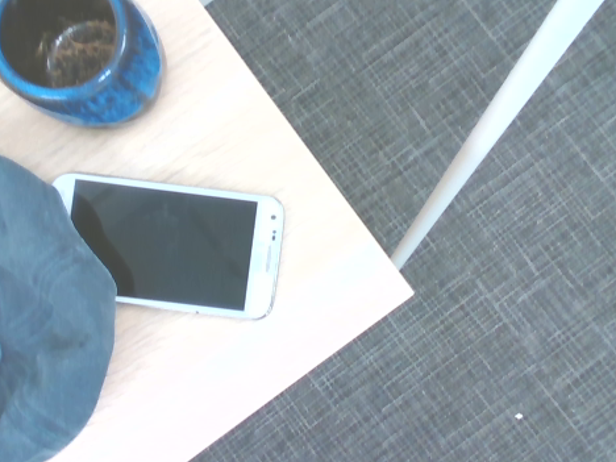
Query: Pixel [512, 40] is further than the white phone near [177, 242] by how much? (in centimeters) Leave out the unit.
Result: 72.5
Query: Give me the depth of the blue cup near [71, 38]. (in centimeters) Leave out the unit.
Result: 40.3
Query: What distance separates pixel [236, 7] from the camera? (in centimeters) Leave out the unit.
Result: 115.2
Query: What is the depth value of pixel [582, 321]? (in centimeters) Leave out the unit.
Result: 112.6
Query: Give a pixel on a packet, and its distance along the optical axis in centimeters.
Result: not in frame
